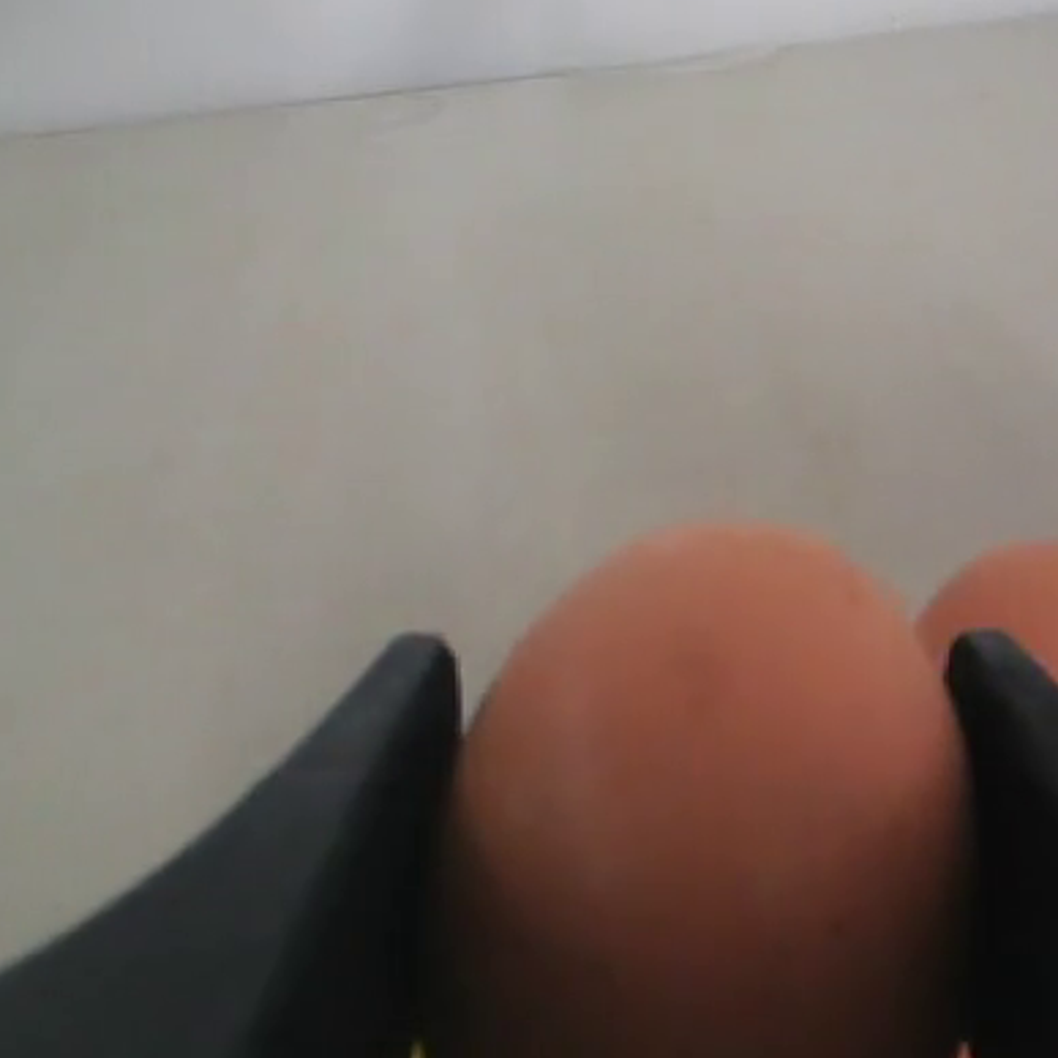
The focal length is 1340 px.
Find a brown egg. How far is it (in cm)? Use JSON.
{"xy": [704, 882], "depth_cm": 8.3}
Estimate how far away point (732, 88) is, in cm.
67.2
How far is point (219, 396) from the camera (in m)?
0.433
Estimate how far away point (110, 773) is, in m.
0.293
